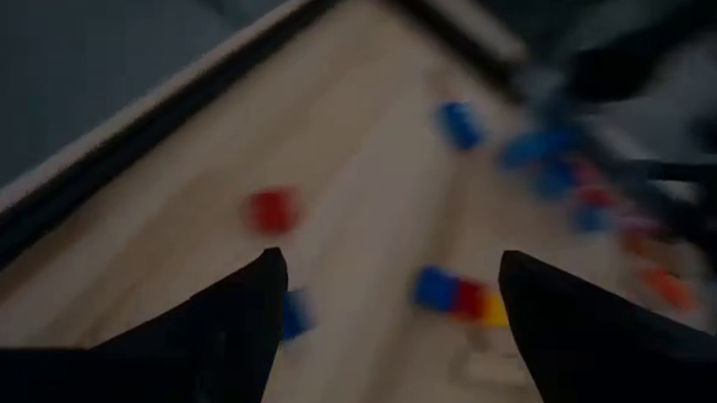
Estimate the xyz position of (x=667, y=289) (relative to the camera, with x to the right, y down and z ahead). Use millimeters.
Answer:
(452, 129, 568)

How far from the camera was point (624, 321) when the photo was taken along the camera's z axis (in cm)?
6.6

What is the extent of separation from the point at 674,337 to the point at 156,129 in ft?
1.127

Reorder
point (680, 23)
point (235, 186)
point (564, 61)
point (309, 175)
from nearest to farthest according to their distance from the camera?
point (235, 186), point (309, 175), point (680, 23), point (564, 61)

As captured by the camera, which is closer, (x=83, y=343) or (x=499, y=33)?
(x=83, y=343)

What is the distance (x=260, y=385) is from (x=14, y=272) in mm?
246

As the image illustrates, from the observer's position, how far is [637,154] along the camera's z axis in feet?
2.396

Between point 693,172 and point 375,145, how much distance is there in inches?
19.82

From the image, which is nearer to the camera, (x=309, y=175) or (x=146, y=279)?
(x=146, y=279)

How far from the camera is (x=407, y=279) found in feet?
1.216

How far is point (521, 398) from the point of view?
14.28 inches

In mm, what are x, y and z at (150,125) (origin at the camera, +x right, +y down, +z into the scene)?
(-165, -60, 315)

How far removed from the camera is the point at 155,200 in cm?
30.1

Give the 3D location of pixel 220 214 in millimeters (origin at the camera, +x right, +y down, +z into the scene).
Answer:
(-111, 11, 319)

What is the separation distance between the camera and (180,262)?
288mm

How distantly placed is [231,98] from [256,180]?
91 millimetres

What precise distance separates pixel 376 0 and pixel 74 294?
1.744 ft

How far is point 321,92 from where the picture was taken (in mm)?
439

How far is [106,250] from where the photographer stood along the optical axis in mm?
270

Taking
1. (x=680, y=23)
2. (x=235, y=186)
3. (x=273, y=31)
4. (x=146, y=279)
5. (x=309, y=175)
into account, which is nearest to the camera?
(x=146, y=279)

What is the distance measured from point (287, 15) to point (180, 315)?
454mm

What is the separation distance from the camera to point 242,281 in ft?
0.272

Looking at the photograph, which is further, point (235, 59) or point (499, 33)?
point (499, 33)
